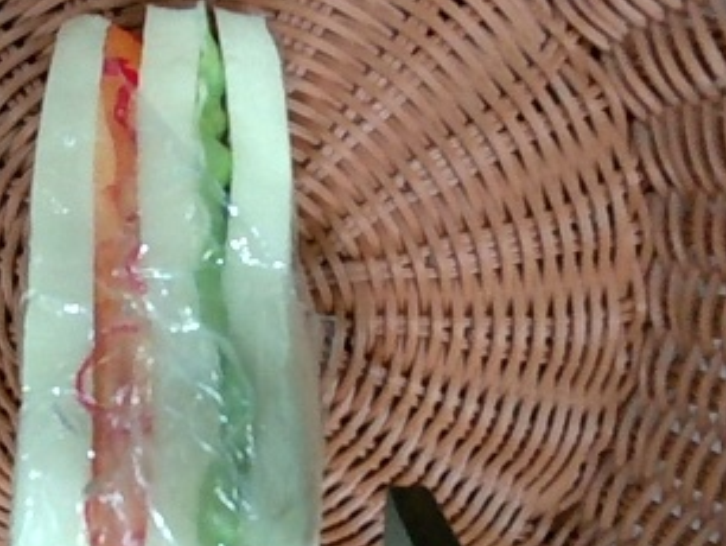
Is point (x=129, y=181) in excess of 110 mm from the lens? yes
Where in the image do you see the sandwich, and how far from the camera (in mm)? (x=167, y=411), 148 mm
